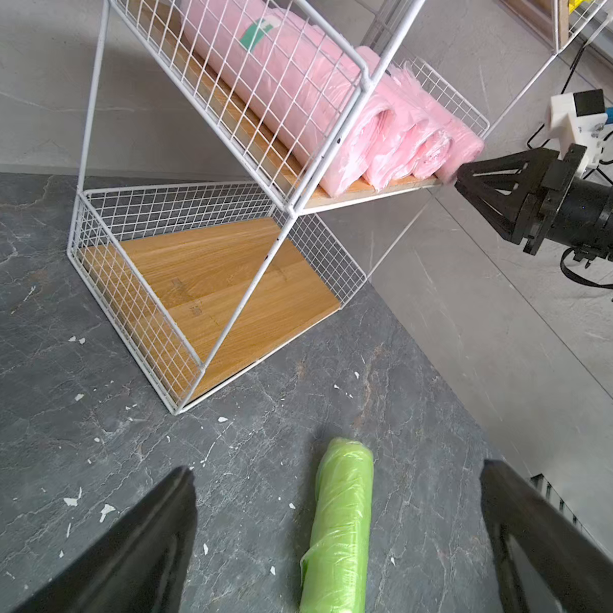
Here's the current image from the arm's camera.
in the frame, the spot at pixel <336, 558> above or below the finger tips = below
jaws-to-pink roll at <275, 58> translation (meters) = 0.036 to the left / 0.111 up / 0.160 forward
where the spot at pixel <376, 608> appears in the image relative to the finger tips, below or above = below
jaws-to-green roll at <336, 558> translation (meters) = 0.003 to the left / 0.226 down / 0.099 forward
